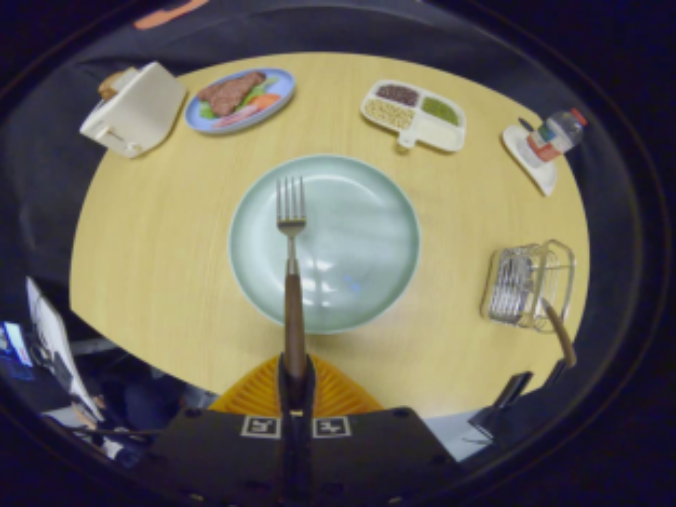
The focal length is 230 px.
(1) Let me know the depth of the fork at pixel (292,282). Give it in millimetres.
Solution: 144
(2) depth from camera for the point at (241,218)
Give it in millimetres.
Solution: 232
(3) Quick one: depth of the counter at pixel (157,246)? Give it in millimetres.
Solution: 248
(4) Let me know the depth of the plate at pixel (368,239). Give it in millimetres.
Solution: 247
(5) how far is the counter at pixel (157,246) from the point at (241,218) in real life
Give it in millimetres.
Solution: 155
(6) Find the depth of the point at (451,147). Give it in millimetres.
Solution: 260
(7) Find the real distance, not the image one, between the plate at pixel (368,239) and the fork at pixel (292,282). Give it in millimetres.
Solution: 127
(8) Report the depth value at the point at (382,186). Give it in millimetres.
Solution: 244
